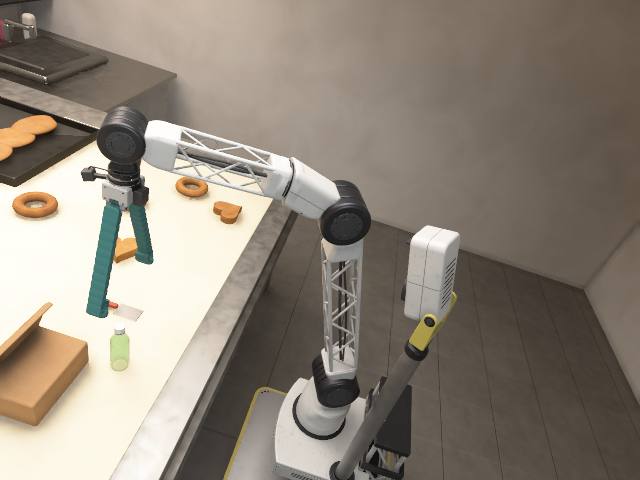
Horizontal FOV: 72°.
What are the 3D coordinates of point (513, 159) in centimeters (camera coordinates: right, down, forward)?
(153.8, -64.0, 351.8)

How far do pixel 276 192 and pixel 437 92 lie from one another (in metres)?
2.756

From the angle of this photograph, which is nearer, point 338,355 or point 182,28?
point 338,355

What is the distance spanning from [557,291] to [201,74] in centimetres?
356.5

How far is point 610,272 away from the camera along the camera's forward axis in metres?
3.758

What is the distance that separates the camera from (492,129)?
342.3 cm

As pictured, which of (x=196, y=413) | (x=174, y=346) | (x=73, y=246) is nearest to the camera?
(x=196, y=413)

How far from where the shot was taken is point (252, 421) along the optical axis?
190.1 cm

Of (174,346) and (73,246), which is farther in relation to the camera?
(73,246)

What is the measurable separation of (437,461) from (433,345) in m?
0.816

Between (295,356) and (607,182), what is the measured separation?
9.193 feet

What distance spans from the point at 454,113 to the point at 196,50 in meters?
2.089

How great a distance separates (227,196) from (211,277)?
23.38 inches

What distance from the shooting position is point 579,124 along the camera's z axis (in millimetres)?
3287

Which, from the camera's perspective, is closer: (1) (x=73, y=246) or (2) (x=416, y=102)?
(1) (x=73, y=246)

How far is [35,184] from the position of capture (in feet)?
6.132

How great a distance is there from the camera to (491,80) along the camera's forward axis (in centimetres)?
323.6

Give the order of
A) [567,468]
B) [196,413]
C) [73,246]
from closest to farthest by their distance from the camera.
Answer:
1. [196,413]
2. [73,246]
3. [567,468]

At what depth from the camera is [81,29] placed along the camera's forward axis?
3597 millimetres

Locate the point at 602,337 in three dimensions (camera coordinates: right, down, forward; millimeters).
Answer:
(2253, 778, 3530)

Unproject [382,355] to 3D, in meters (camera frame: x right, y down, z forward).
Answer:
(0.392, 0.724, 2.773)

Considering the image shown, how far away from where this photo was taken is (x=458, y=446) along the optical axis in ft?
7.857

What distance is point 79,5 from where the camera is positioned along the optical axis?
349.5 cm
